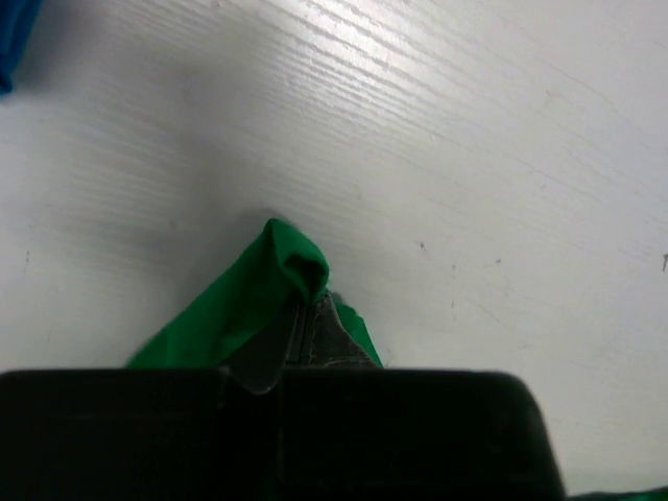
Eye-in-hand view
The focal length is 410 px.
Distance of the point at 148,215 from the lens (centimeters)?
13.8 centimeters

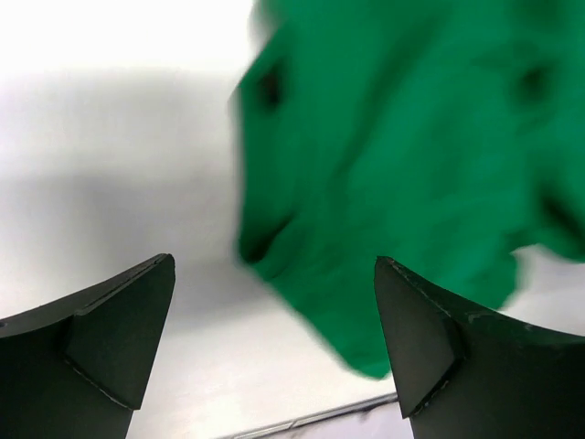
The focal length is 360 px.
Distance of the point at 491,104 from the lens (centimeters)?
19.6 centimeters

